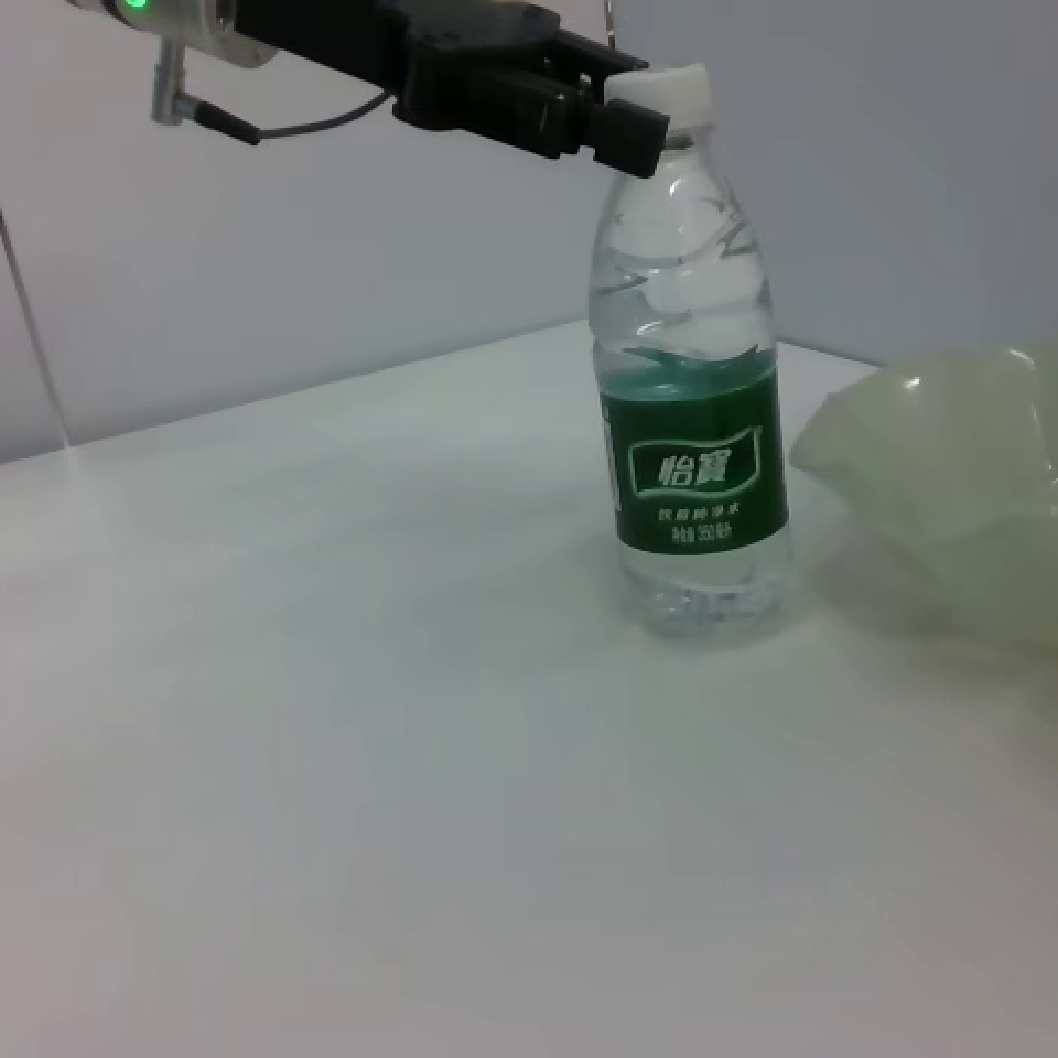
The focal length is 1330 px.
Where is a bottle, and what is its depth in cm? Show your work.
Pixel: (682, 303)
Edge pixels: (657, 72), (713, 633)
Apparent span = √((713 - 657)² + (633 - 72)²) = 564 px
True span ≈ 18.1 cm
Depth = focal length · true span / apparent span = 1330 · 18.1 / 564 = 42.7 cm
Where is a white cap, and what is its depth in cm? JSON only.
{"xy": [677, 93], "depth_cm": 39.5}
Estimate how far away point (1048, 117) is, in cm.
58.3
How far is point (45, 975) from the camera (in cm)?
33.8
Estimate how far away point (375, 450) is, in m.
0.715
